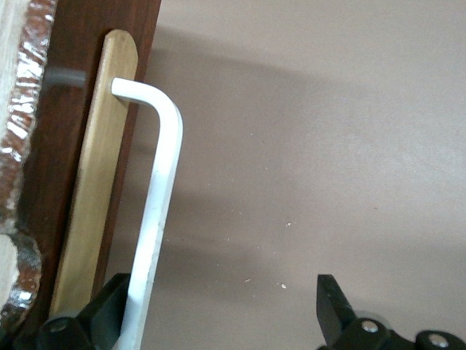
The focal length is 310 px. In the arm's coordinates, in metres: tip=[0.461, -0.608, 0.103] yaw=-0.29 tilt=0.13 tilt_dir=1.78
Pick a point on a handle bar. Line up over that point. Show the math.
Handle bar: at (159, 210)
Where the gripper would land: (242, 245)
Gap right in the image: about -0.021 m
Gap up in the image: about 0.047 m
Image right, in the arm's axes = (cos(yaw), sin(yaw)) = (cos(-0.29), sin(-0.29)) = (0.958, -0.286)
Image up, in the arm's axes = (-sin(yaw), cos(yaw)) = (0.286, 0.958)
Move = gap right * image right + gap up * image up = -0.021 * (0.958, -0.286) + 0.047 * (0.286, 0.958) = (-0.007, 0.051) m
Goal = tip + move = (0.461, -0.608) + (-0.007, 0.051) = (0.454, -0.557) m
Length of the move = sqrt((-0.007)^2 + 0.051^2) = 0.051 m
Lined up before moving (within 0.02 m)? 0.051 >= 0.02, so no
